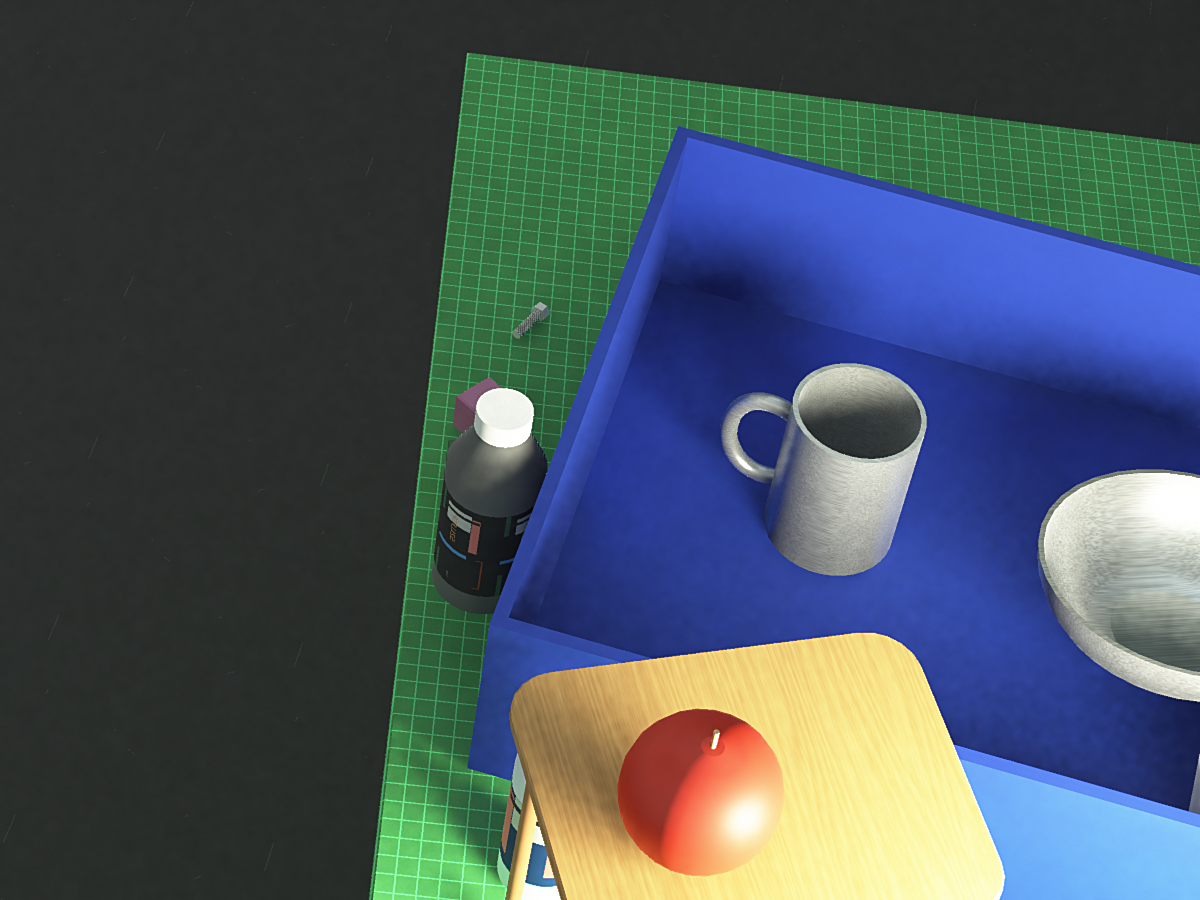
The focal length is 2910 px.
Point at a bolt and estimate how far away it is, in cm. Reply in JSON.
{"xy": [532, 319], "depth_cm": 174.5}
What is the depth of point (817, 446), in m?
1.58
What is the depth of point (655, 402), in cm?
171.8
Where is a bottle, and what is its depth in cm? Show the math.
Position in the image: (487, 501)
Edge pixels: (443, 483), (529, 515)
Size in the image = √((529 − 443)² + (515 − 483)²) = 92 px
Real size ≈ 4.9 cm
Depth = focal length × real size ÷ size in the image = 2910 × 4.9 ÷ 92 = 155.0 cm
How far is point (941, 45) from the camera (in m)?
3.31
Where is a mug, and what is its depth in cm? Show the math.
Position in the image: (826, 486)
Edge pixels: (805, 377), (871, 567)
Size in the image = √((871 − 805)² + (567 − 377)²) = 201 px
Real size ≈ 11.8 cm
Depth = focal length × real size ÷ size in the image = 2910 × 11.8 ÷ 201 = 170.8 cm
